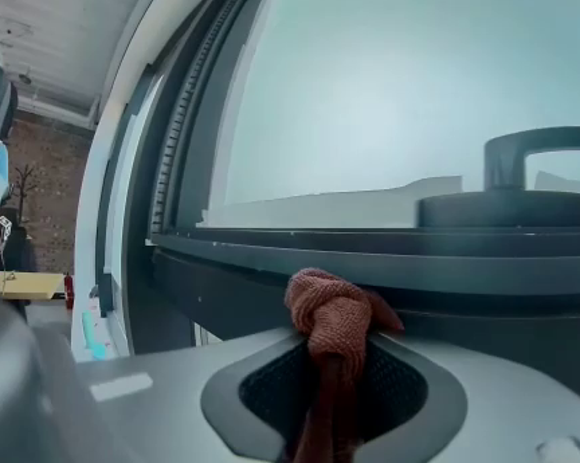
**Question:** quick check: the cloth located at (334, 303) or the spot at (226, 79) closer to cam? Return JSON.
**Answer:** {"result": "cloth located at (334, 303)"}

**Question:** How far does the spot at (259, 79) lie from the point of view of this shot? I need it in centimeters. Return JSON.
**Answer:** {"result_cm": 30.5}

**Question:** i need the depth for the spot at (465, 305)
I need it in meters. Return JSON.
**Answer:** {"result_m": 0.064}

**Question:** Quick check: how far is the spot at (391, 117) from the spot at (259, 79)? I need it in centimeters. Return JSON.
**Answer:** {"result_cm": 25.8}

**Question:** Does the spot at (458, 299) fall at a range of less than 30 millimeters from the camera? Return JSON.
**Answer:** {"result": false}

